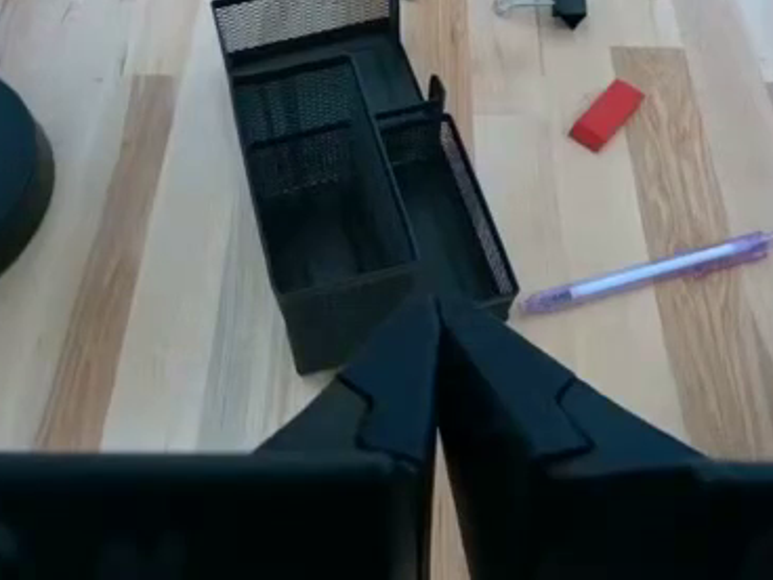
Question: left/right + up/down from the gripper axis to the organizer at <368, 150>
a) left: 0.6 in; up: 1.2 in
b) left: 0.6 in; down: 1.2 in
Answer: b)

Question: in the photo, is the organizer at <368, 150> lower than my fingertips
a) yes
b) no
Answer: b)

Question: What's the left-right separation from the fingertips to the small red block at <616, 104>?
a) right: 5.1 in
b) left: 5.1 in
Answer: a)

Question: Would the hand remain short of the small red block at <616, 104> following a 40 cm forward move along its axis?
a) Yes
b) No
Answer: b)

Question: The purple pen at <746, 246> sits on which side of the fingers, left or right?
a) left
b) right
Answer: b)

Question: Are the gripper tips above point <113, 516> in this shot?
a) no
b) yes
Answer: b)

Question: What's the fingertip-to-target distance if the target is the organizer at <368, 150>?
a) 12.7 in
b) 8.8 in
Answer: b)

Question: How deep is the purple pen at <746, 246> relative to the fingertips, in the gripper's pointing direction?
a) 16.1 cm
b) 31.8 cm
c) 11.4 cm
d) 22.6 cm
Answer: d)

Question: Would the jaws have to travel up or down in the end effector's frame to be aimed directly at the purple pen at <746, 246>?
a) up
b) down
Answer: b)

